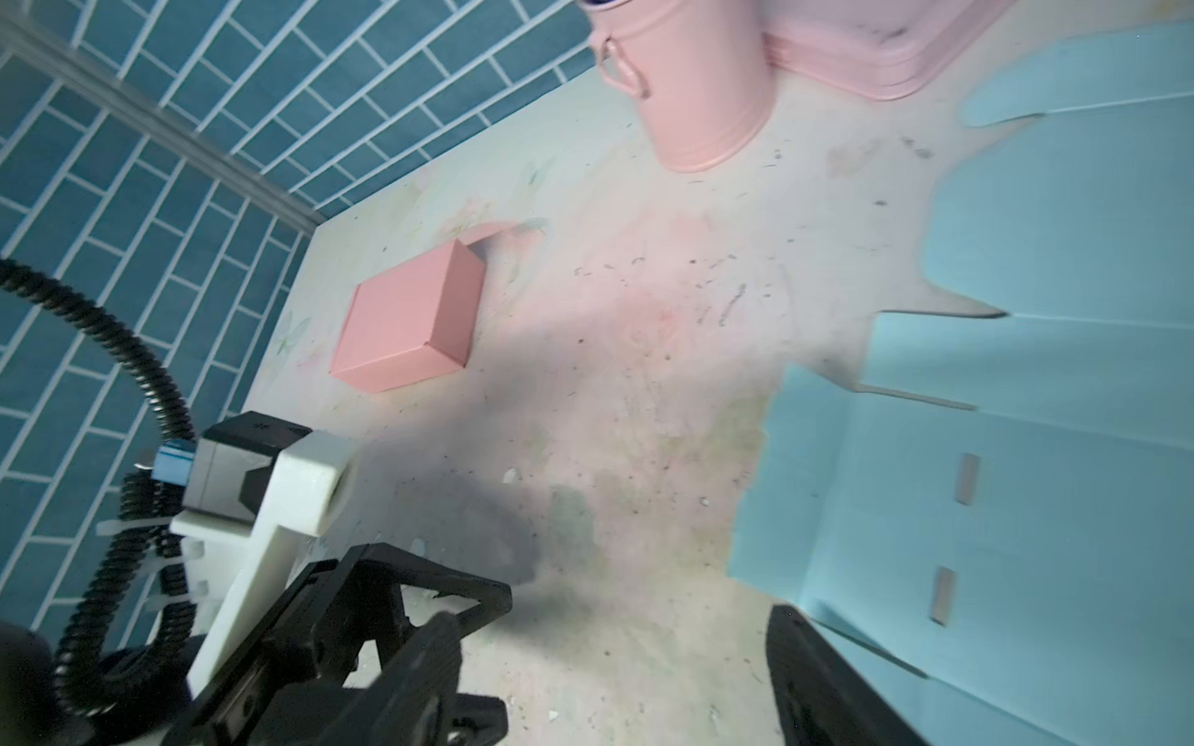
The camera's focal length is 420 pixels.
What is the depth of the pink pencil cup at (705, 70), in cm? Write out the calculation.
Physical span ≈ 9.3 cm
Endpoints: (619, 90), (765, 57)
Apparent span = √((765 - 619)² + (90 - 57)²) = 150 px
Depth = focal length × physical span / apparent span = 420 × 9.3 / 150 = 26.0 cm
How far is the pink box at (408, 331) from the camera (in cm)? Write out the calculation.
Physical span ≈ 13.7 cm
Endpoints: (390, 388), (436, 248)
Apparent span = √((436 - 390)² + (388 - 248)²) = 147 px
Depth = focal length × physical span / apparent span = 420 × 13.7 / 147 = 39.1 cm
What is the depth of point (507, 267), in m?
0.401
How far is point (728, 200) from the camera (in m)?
0.289
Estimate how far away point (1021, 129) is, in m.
0.209
